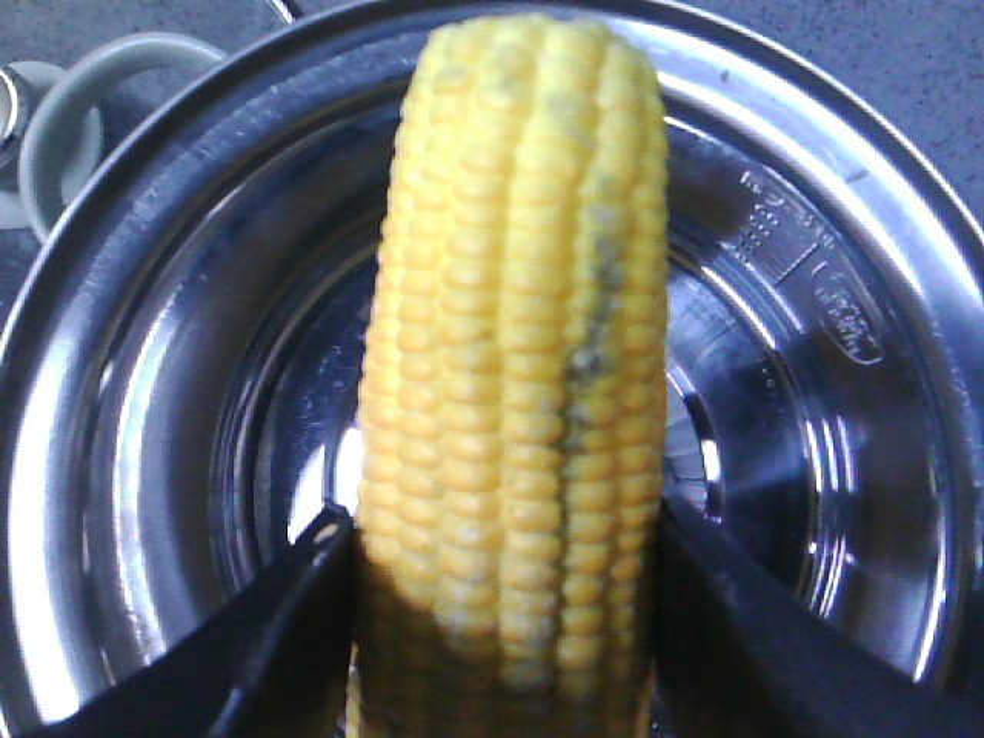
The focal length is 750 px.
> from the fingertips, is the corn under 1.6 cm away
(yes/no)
No
